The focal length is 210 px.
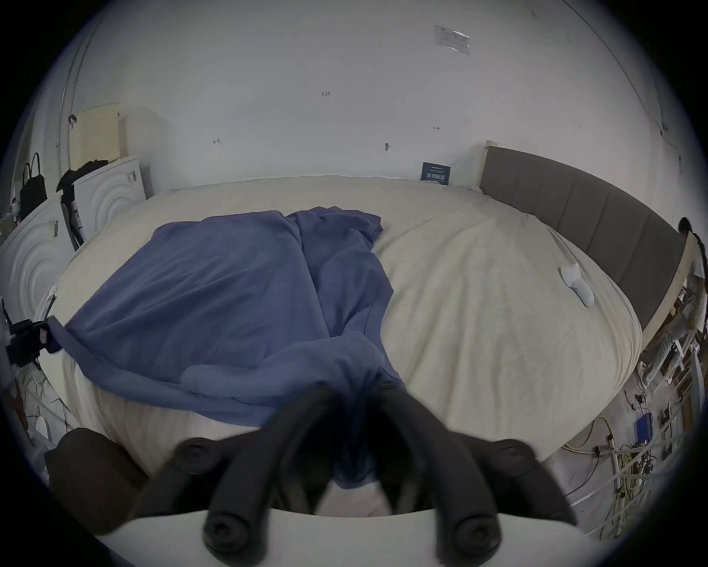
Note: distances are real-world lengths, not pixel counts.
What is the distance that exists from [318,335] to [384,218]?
0.374 metres

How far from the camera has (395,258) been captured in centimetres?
34.9

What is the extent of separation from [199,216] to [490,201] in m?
1.125

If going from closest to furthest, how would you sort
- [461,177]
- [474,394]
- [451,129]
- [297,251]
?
1. [474,394]
2. [297,251]
3. [451,129]
4. [461,177]

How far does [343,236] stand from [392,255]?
0.090 meters

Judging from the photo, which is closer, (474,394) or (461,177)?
(474,394)

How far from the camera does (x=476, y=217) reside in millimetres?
551

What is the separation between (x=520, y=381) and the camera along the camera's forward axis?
17.5 cm

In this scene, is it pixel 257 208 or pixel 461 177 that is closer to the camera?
pixel 257 208

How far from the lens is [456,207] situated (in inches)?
24.31

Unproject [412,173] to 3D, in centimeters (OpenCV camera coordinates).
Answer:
(34.0, -63.8, 108.1)

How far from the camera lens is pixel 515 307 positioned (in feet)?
0.882

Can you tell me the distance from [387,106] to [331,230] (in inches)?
39.35

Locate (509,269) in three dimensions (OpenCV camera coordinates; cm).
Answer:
(31.6, -2.9, 35.1)

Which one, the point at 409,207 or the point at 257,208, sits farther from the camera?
the point at 409,207

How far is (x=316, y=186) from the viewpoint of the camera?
28.91 inches

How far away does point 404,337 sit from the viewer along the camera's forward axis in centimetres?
22.7

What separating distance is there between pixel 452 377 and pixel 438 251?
0.828 feet

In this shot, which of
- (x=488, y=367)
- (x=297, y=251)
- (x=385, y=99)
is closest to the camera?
(x=488, y=367)

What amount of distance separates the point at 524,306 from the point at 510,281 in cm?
6.4

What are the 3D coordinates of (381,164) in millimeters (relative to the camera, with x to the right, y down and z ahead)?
(154, -667, 1046)

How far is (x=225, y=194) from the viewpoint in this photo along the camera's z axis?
67.3cm

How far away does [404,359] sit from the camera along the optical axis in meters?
0.205
